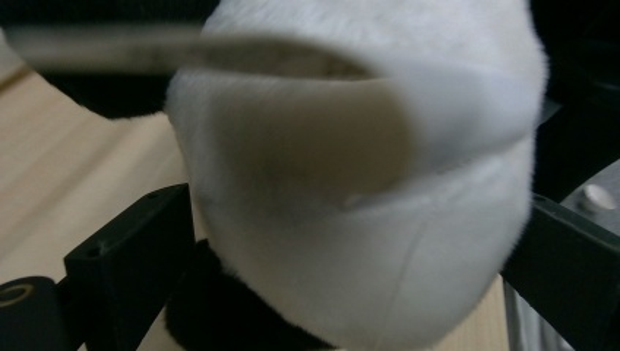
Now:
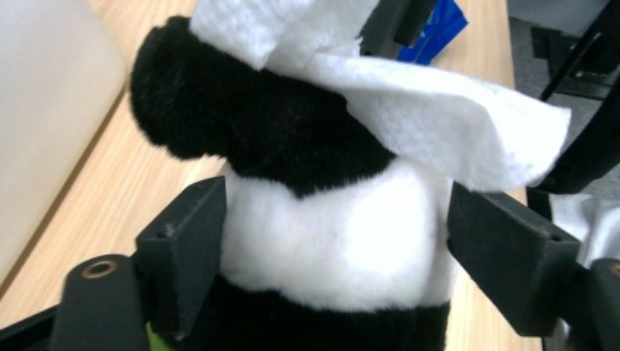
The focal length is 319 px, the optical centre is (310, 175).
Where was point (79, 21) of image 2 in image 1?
out of view
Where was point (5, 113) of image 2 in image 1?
out of view
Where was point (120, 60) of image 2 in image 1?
out of view
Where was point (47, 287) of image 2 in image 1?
out of view
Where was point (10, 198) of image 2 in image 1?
out of view
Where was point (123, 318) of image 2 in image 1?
on the gripper
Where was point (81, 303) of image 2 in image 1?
on the gripper
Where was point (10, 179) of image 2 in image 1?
out of view
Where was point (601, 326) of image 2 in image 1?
on the gripper
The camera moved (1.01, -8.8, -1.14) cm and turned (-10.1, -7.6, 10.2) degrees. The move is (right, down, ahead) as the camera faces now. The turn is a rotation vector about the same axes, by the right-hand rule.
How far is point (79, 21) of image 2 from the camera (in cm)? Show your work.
Same point in image 1: out of view, so can't triangulate
Depth ~ 21.6 cm
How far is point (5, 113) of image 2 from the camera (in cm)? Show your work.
Same point in image 1: out of view, so can't triangulate
Depth ~ 17.9 cm
